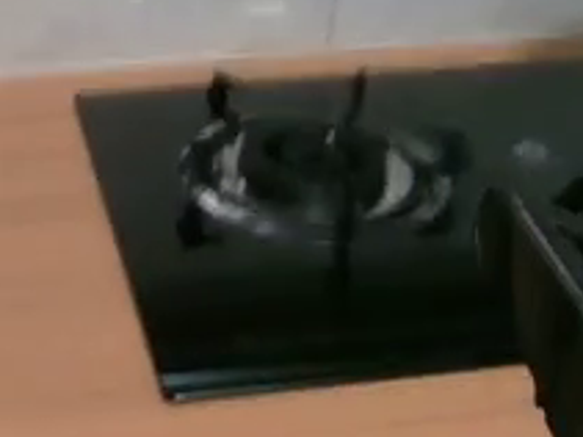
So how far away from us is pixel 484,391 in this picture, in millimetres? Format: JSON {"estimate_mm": 524}
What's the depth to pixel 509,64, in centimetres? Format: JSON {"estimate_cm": 88.5}
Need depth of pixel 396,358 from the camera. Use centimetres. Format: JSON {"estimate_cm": 53.7}
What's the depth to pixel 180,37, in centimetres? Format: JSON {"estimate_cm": 93.3}
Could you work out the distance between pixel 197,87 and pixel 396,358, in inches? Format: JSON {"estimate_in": 13.7}
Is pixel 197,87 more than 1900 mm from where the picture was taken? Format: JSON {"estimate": false}
